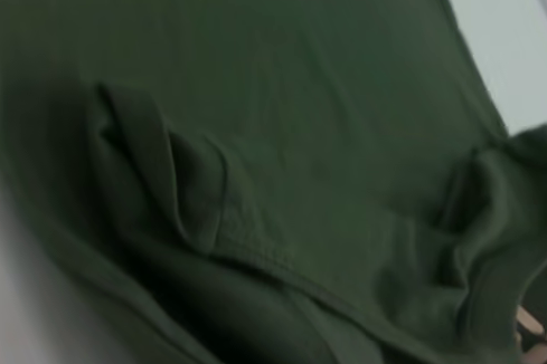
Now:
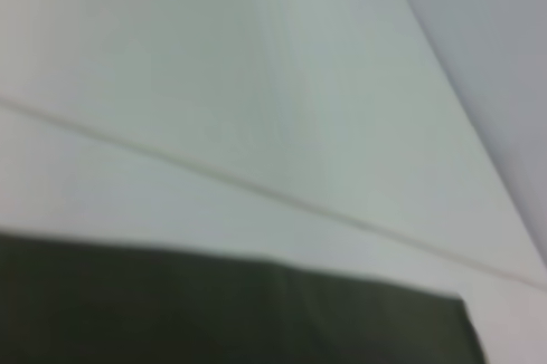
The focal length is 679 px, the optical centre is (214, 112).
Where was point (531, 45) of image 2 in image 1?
out of view
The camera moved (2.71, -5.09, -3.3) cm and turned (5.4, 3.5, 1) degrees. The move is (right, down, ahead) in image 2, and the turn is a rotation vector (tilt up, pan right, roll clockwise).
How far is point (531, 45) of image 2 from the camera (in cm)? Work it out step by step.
In image 1: out of view, so can't triangulate
Depth by eye ≈ 101.3 cm
